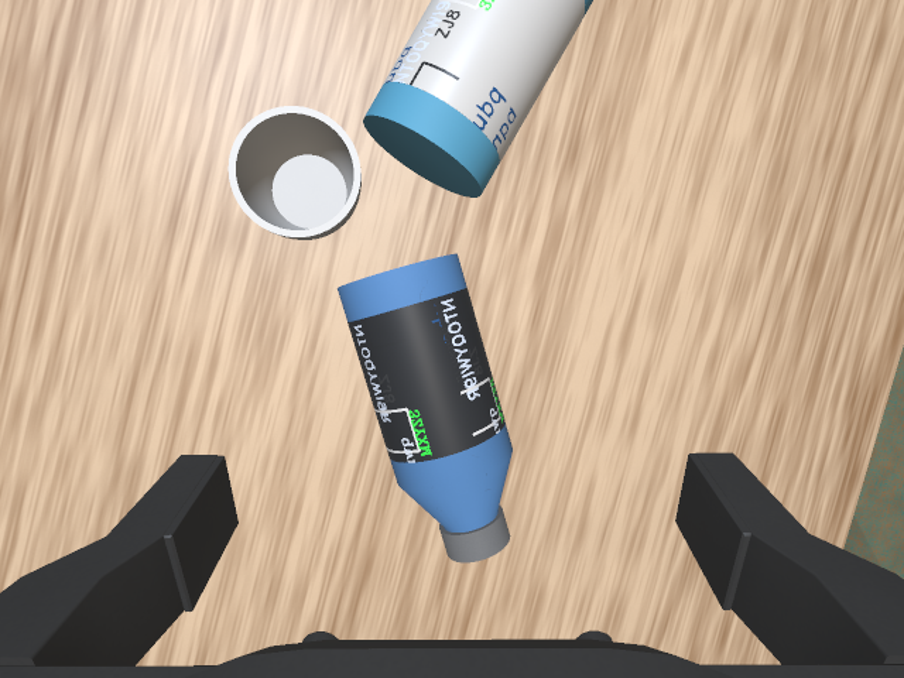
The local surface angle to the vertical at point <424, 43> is 46°.
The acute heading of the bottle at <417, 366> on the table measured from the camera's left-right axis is 74°.
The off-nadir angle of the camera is 8°.
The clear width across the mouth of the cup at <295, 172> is 0.045 m.
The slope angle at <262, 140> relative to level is 85°.
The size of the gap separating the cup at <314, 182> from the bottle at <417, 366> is 0.022 m.
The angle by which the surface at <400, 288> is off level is 4°.
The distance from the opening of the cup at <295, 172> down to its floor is 0.038 m.
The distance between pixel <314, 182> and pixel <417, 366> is 0.103 m.
